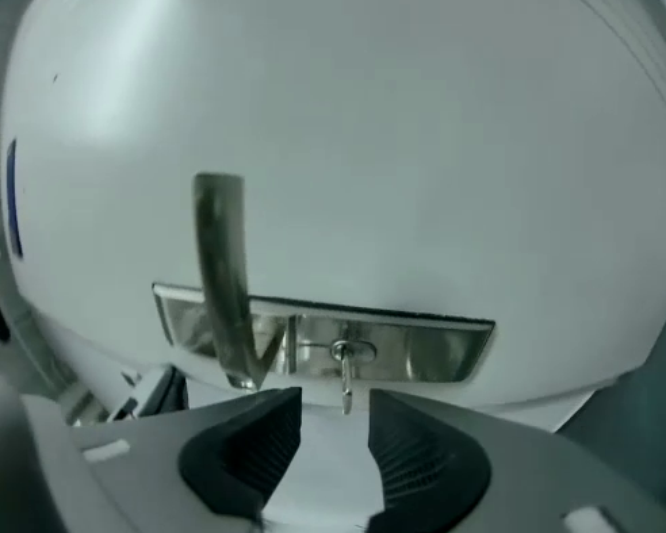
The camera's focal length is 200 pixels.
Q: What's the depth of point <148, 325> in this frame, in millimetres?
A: 193 millimetres
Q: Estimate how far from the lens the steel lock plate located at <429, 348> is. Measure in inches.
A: 6.8 inches
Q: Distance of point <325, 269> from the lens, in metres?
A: 0.161 metres
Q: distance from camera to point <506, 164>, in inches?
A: 4.9 inches
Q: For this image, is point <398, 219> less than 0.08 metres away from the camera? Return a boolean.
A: false
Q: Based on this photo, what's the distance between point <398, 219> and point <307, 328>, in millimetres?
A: 115 millimetres
